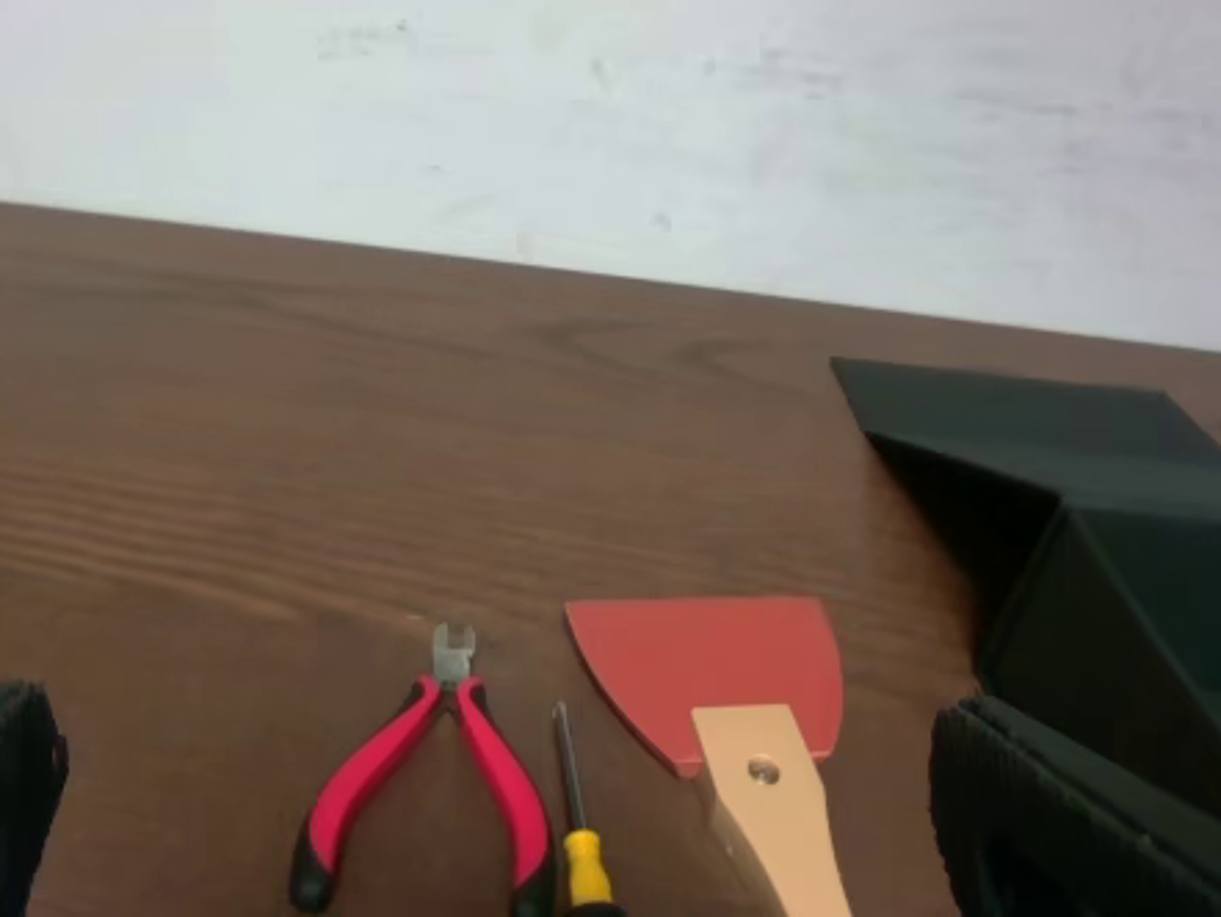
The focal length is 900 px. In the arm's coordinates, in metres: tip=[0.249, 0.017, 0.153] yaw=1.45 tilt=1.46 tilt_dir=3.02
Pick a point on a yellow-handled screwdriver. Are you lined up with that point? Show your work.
Yellow-handled screwdriver: pixel (581, 835)
Spot straight below the gripper: below the picture
Error right in the picture: about 0.034 m
Error up in the picture: about 0.090 m
Picture right, in the arm's axes = (cos(yaw), sin(yaw)) = (cos(1.45), sin(1.45)) = (0.121, 0.993)
Picture up, in the arm's axes = (-sin(yaw), cos(yaw)) = (-0.993, 0.121)
Move = error right * picture right + error up * picture up = 0.034 * (0.121, 0.993) + 0.090 * (-0.993, 0.121) = (-0.085, 0.045) m
New position = tip + move = (0.249, 0.017) + (-0.085, 0.045) = (0.164, 0.062) m
Distance to move = sqrt((-0.085)^2 + 0.045^2) = 0.096 m
Lined up (within 0.02 m)? 0.096 >= 0.02, so no
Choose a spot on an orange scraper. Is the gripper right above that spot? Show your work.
Orange scraper: pixel (719, 697)
Spot straight below the gripper: below the picture
Error right in the picture: about 0.085 m
Error up in the picture: about 0.141 m
Picture right, in the arm's axes = (cos(yaw), sin(yaw)) = (cos(1.45), sin(1.45)) = (0.121, 0.993)
Picture up, in the arm's axes = (-sin(yaw), cos(yaw)) = (-0.993, 0.121)
Move = error right * picture right + error up * picture up = 0.085 * (0.121, 0.993) + 0.141 * (-0.993, 0.121) = (-0.130, 0.101) m
New position = tip + move = (0.249, 0.017) + (-0.130, 0.101) = (0.119, 0.118) m
Distance to move = sqrt((-0.130)^2 + 0.101^2) = 0.165 m
Lined up (within 0.02 m)? 0.165 >= 0.02, so no
